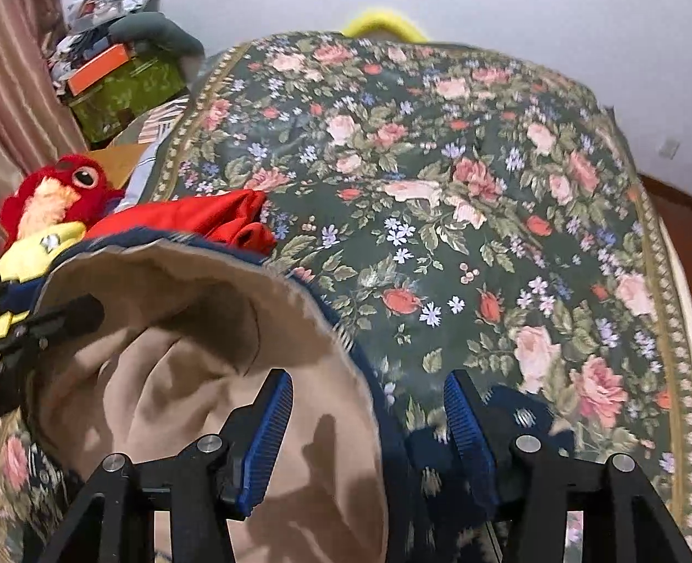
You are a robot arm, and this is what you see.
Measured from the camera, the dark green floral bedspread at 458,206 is 26.0 cm away.
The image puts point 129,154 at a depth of 68.2 cm.
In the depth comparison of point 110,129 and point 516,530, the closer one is point 516,530.
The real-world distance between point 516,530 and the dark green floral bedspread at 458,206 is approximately 24.8 cm.
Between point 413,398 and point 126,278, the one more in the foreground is point 126,278.
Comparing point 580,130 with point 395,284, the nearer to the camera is point 395,284.
